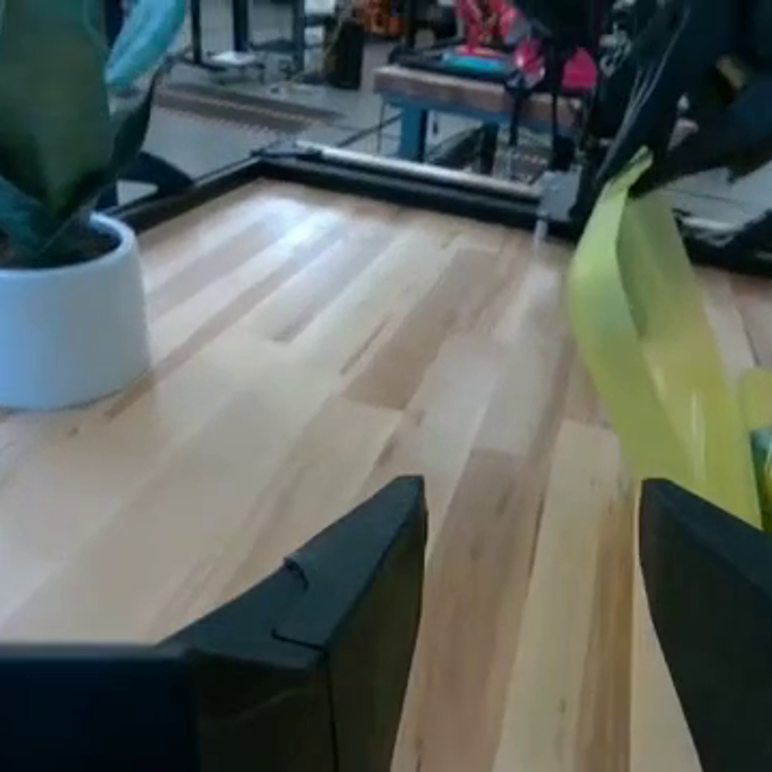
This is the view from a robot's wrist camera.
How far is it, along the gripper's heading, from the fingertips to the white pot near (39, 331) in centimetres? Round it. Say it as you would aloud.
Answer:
twenty-two centimetres
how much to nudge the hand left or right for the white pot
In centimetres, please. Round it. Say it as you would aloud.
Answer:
left: twenty-two centimetres
